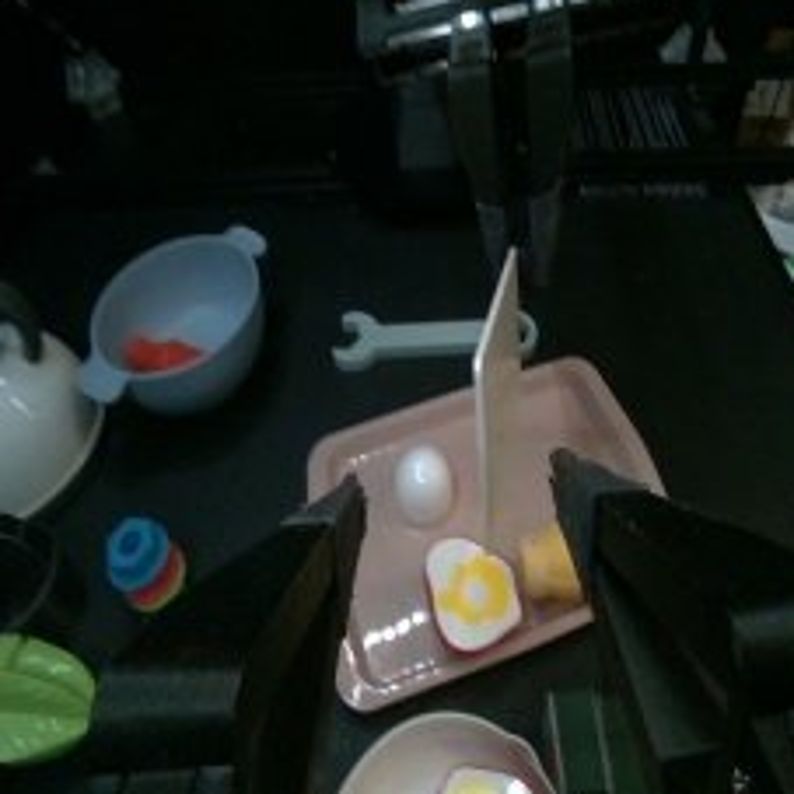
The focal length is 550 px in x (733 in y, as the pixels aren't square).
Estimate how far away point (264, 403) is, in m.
0.43
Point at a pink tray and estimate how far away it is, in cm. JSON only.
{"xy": [379, 624], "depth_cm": 33.2}
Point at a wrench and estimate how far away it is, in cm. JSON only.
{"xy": [414, 337], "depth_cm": 45.2}
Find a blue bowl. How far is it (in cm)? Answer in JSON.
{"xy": [166, 302], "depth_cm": 44.2}
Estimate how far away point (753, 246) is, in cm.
52.3
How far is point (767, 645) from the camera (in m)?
0.07
